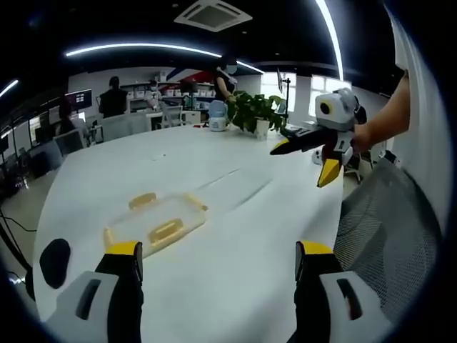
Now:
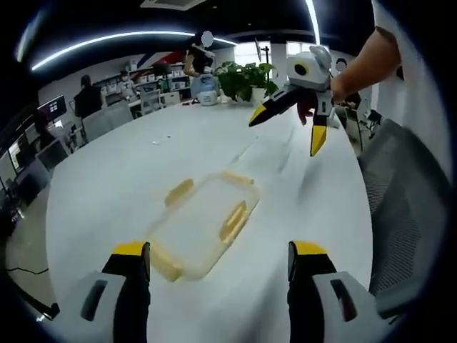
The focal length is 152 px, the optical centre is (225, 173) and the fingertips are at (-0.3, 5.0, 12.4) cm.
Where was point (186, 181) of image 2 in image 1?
[149, 194]
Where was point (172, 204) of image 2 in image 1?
[135, 209]
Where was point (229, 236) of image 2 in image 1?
[158, 242]
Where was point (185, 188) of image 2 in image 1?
[147, 199]
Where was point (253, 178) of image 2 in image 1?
[206, 204]
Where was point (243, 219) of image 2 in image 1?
[178, 234]
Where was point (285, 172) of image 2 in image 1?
[246, 205]
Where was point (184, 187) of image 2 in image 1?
[146, 198]
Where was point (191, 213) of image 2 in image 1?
[146, 219]
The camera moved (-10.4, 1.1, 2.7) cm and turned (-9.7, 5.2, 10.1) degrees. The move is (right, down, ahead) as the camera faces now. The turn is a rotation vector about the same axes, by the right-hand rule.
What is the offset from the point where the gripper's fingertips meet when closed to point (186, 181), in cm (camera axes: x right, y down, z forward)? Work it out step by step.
Same point in image 1: (149, 194)
Lens distortion: too large to triangulate
Depth by eye ≈ 22.7 cm
Right of the camera = (x − centre x) × depth / focal length = (186 − 225) × 22.7 / 152 = -5.8 cm
Down from the camera = (y − centre y) × depth / focal length = (181 − 173) × 22.7 / 152 = 1.2 cm
From the fingertips = (right, down, depth) − fingertips = (-5.8, 1.2, 22.7) − (-0.3, 5.0, 12.4) = (-5.5, -3.8, 10.3) cm
Would the fingertips close on that exact spot? no
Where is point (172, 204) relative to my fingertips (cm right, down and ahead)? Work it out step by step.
Same point in image 1: (135, 209)
Lens distortion: too large to triangulate
Depth by eye ≈ 21.3 cm
Right of the camera ≈ -7.9 cm
Down from the camera ≈ 4.6 cm
From the fingertips = (right, down, depth) − fingertips = (-7.9, 4.6, 21.3) − (-0.3, 5.0, 12.4) = (-7.6, -0.4, 8.9) cm
Would the fingertips close on that exact spot? no
